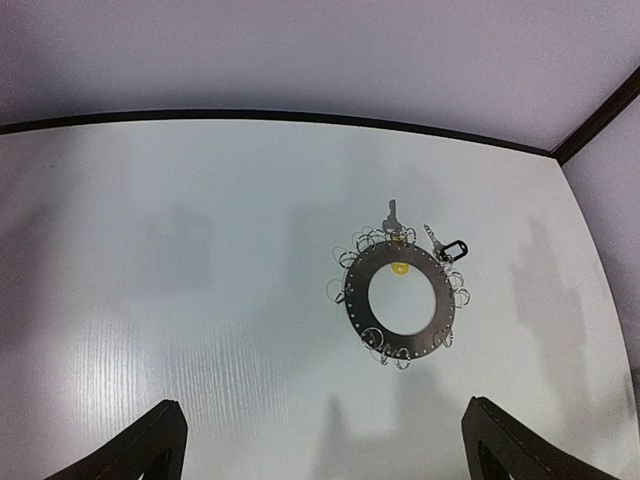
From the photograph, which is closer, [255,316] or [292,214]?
[255,316]

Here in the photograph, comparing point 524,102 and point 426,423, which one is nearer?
point 426,423

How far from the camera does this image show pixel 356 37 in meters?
0.383

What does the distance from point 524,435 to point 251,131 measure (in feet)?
1.441

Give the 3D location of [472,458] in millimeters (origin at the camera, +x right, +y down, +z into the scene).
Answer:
(48, 65, 80)

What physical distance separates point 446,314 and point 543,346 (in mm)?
171

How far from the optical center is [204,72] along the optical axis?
0.401 meters

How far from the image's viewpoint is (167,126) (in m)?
0.413

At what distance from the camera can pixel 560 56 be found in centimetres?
39.5

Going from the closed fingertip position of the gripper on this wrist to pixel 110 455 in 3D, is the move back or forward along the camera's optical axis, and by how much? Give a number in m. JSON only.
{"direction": "back", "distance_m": 0.034}

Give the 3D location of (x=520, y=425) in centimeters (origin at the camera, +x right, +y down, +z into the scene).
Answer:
(5.3, 4.7, 6.8)

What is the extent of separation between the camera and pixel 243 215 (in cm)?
37.9

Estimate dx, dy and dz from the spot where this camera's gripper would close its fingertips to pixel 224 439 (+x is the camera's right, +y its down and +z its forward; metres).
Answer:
(-0.083, 0.127, 0.180)

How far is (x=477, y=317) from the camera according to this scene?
1.248ft

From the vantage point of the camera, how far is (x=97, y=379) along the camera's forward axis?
0.267 meters

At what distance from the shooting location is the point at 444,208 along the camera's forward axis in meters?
0.444

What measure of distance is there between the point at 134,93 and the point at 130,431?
0.466 metres

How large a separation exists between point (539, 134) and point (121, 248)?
29.21 inches

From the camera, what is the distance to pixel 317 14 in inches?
13.72

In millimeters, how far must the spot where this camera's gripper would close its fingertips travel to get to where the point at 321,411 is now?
236

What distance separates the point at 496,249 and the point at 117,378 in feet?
1.594

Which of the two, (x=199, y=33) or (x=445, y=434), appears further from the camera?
(x=199, y=33)

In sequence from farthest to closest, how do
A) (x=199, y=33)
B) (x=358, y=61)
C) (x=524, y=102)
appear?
(x=524, y=102) > (x=358, y=61) > (x=199, y=33)

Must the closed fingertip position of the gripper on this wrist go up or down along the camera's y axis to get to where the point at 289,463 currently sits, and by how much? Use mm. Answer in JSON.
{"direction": "down", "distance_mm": 152}

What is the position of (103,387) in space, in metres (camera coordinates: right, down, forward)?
(-0.199, 0.139, 0.265)

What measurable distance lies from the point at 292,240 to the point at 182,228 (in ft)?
0.400

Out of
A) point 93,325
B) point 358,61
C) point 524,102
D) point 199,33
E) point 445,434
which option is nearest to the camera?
point 93,325
